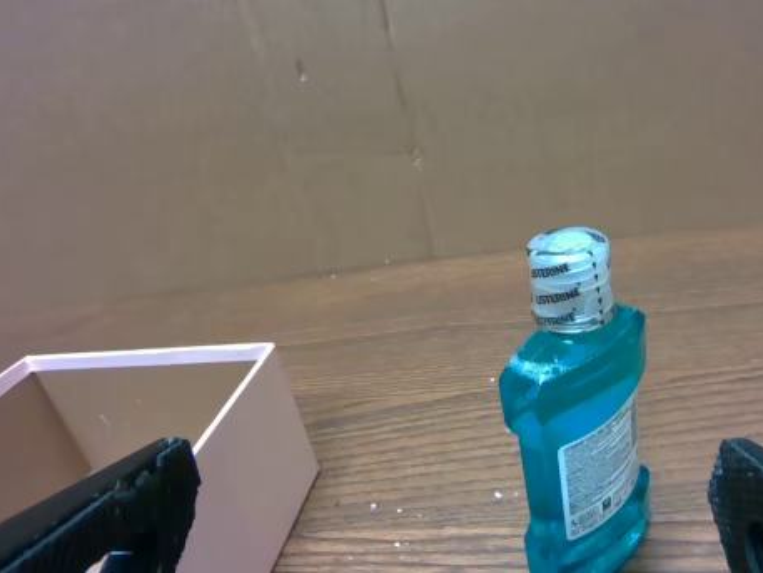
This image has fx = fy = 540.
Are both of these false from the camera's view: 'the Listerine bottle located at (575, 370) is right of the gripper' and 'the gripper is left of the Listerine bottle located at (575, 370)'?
no

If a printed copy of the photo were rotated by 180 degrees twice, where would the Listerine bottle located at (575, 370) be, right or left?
right

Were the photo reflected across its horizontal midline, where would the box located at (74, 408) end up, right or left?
left

